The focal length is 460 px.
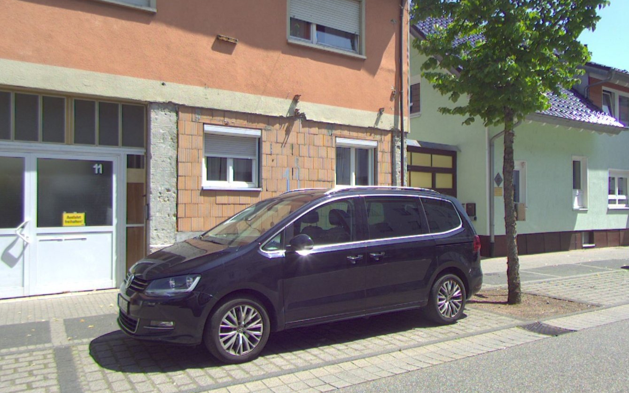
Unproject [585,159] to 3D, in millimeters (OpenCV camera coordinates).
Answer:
(9650, -1267, 16741)

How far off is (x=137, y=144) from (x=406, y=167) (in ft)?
24.8

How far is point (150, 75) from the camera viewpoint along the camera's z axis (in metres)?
8.27

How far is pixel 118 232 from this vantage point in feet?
27.0

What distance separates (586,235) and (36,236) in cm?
1726

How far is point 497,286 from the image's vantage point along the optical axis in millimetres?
8590

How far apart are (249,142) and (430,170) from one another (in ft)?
21.0

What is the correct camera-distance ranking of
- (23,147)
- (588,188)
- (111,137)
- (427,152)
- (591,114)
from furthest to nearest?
(588,188)
(591,114)
(427,152)
(111,137)
(23,147)

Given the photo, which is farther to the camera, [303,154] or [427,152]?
[427,152]

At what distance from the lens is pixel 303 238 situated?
4.71 metres

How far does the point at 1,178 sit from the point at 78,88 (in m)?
1.84

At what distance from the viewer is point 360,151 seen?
12.5m

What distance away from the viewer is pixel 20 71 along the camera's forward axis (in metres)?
7.17

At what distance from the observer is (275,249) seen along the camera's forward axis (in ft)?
15.8

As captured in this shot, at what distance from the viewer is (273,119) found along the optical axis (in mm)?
9708

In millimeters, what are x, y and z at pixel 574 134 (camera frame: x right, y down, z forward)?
(9106, -2104, 16408)

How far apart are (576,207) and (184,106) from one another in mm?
14096

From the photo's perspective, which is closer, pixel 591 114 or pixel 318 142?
pixel 318 142

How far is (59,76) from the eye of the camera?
7.44 metres

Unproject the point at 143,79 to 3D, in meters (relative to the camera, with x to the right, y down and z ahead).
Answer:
(-3.05, -2.01, 8.19)

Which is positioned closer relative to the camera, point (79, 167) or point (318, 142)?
point (79, 167)

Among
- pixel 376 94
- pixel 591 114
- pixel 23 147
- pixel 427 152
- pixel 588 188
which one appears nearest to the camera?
pixel 23 147

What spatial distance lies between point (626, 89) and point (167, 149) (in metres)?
18.6
